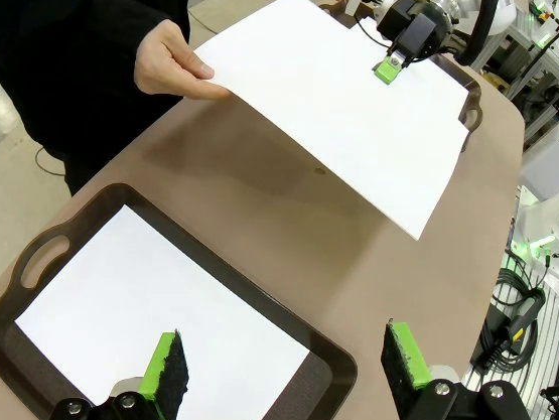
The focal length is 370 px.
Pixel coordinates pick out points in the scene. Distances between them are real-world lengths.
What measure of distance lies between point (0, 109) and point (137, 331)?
167.9 cm

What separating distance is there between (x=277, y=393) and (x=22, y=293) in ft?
1.08

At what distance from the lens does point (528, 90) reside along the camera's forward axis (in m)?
2.05

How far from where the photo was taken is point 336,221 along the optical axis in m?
0.51

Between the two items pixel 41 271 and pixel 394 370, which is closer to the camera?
pixel 394 370

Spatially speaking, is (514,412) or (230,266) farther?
(230,266)

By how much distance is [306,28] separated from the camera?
42.1 cm

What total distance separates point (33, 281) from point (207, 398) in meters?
0.25

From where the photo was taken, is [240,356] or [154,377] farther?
[240,356]

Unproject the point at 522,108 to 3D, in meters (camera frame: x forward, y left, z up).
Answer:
(2.012, -1.636, 0.694)

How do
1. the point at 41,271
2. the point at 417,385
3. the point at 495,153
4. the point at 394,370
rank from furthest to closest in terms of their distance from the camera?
1. the point at 495,153
2. the point at 41,271
3. the point at 394,370
4. the point at 417,385

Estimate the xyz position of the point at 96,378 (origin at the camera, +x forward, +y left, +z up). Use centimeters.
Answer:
(34.0, 20.3, -18.7)

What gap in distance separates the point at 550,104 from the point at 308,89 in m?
2.09

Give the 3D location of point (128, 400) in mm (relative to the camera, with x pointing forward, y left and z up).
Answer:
(89, 43, -55)

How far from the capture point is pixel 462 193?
0.61 meters

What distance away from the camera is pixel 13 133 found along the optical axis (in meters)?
1.35

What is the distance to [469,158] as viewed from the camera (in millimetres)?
655

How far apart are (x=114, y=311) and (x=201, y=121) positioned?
0.30 meters

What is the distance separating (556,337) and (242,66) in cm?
93.7

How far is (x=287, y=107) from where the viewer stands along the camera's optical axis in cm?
37.5

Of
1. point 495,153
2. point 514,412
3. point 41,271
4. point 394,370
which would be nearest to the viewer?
point 514,412

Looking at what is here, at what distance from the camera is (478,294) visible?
0.53 meters

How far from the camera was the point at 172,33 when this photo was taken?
0.34m
